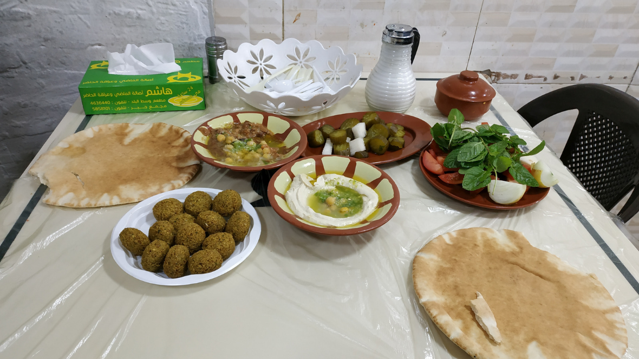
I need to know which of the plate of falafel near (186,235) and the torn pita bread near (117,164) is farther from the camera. the torn pita bread
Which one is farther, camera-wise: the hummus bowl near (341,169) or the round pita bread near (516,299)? the hummus bowl
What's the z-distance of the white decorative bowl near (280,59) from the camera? 39.7 inches
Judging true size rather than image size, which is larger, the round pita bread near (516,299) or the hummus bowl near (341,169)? the round pita bread
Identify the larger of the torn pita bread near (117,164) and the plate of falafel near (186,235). the torn pita bread
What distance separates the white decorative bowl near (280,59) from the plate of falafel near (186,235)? 22.1 inches
